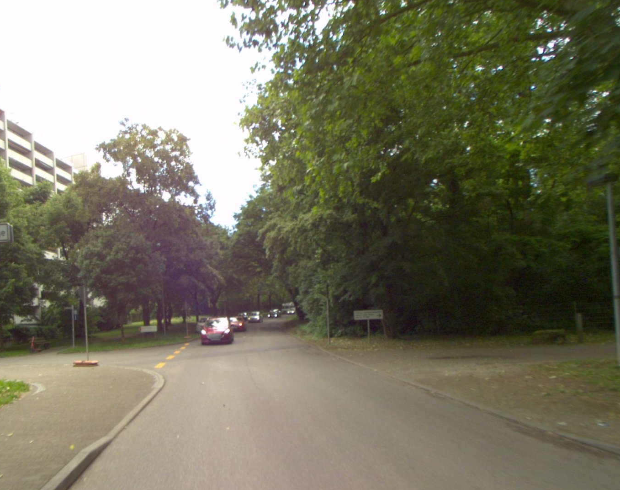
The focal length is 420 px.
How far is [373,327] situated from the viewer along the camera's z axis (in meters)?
24.0

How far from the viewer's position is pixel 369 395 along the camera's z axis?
850 centimetres

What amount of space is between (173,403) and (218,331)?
56.4 ft

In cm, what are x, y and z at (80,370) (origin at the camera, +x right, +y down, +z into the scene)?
(-801, 424, 1275)

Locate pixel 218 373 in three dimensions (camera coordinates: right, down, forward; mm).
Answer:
(-2763, 3799, 11917)

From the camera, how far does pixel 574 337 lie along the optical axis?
18573 mm

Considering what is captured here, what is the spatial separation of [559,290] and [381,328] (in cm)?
822

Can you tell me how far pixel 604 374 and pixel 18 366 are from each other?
18.9 meters

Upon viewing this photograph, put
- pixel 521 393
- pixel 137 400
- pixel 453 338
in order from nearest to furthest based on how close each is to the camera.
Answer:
pixel 137 400
pixel 521 393
pixel 453 338

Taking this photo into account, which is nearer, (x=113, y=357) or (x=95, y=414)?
(x=95, y=414)

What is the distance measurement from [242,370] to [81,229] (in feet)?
94.4

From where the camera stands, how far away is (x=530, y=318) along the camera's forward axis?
20.9 m

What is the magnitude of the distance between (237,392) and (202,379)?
210cm

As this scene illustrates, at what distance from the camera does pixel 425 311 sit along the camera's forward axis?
22.3 m

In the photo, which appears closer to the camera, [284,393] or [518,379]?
[284,393]

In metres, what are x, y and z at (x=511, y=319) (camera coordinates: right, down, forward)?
(8.65, 3.52, 21.19)

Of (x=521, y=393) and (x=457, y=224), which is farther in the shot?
(x=457, y=224)

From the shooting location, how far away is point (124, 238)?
26548 millimetres

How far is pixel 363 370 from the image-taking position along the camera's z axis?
470 inches

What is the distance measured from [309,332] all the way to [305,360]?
15.5 meters

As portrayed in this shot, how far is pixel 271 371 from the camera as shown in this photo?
1171cm

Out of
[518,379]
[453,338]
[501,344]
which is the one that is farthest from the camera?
[453,338]

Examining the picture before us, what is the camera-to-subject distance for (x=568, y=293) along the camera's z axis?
913 inches
